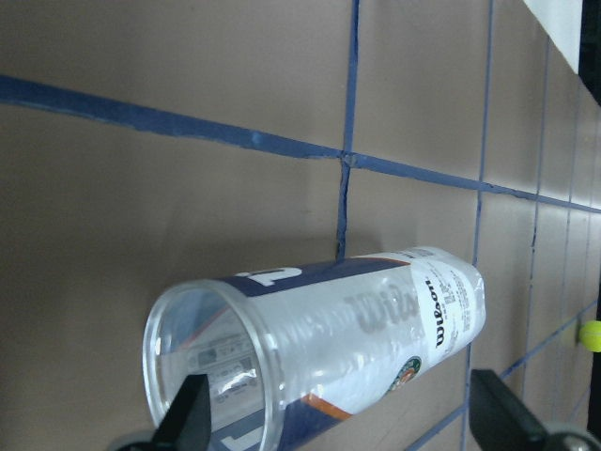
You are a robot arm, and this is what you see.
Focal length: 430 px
Query: Which one is closer to the lens, the spot at pixel column 346, row 101 or the spot at pixel column 34, row 258, in this image? Answer in JSON.
Result: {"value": "spot at pixel column 34, row 258"}
Query: Tell me which of the spot at pixel column 394, row 329 and the spot at pixel column 331, row 255 is more distant from the lens. Answer in JSON.
Result: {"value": "spot at pixel column 331, row 255"}
Query: Is the spot at pixel column 350, row 295 set back farther from the camera than the spot at pixel column 268, row 119? Answer in JSON.
Result: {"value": false}
